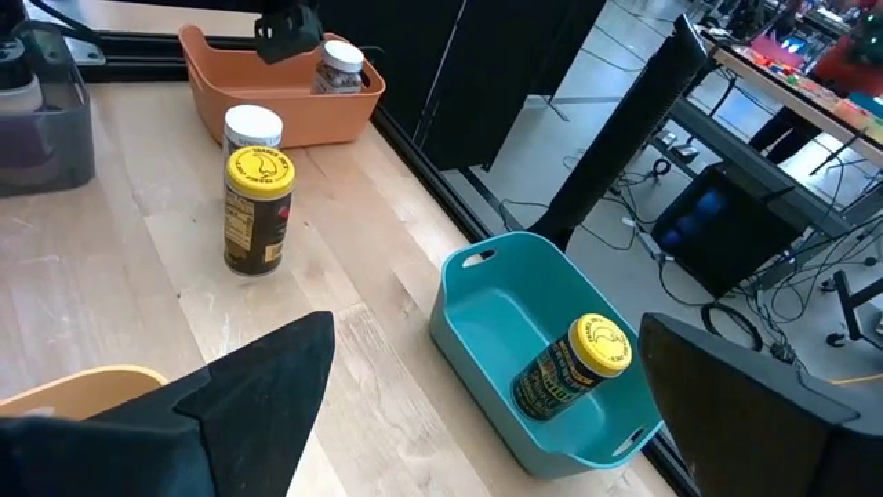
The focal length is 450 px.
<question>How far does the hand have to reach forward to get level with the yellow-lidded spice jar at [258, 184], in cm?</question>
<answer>22.5 centimetres ahead.</answer>
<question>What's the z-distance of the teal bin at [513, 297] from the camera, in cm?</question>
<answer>That's 47.6 centimetres.</answer>
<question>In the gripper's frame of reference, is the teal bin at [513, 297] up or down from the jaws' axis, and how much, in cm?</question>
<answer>The gripper's vertical error to the teal bin at [513, 297], expressed in its own frame, is 15.8 centimetres down.</answer>
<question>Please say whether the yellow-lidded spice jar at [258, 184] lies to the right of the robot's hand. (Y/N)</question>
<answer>N</answer>
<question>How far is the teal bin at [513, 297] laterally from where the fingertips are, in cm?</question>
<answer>6.2 centimetres to the right to line up with the teal bin at [513, 297].</answer>
